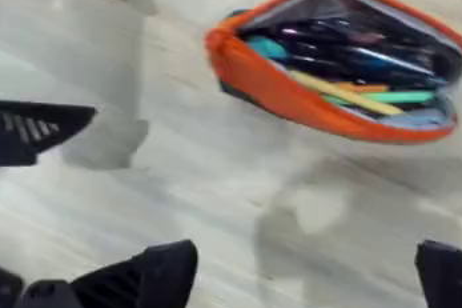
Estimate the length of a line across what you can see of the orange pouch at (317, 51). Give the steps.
Physical size ~ 20.9 cm
Edges: (218, 24), (451, 88)
Apparent size = sqrt((451 - 218)**2 + (88 - 24)**2) = 242 px
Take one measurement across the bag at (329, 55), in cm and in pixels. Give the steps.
Physical size ~ 20.9 cm
Edges: (216, 27), (452, 86)
Apparent size = sqrt((452 - 216)**2 + (86 - 27)**2) = 243 px
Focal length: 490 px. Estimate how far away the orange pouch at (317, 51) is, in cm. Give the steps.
Distance = focal length * physical size / apparent size = 490 * 20.9 / 242 = 42.3 cm
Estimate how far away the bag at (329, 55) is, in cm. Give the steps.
Distance = focal length * physical size / apparent size = 490 * 20.9 / 243 = 42.1 cm
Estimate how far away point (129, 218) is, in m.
0.482
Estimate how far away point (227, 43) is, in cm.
37.9
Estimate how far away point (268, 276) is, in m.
0.487
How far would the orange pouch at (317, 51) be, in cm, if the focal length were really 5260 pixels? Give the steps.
Distance = focal length * physical size / apparent size = 5260 * 20.9 / 242 = 454.3 cm
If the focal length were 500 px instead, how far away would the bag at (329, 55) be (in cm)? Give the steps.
Distance = focal length * physical size / apparent size = 500 * 20.9 / 243 = 43.0 cm
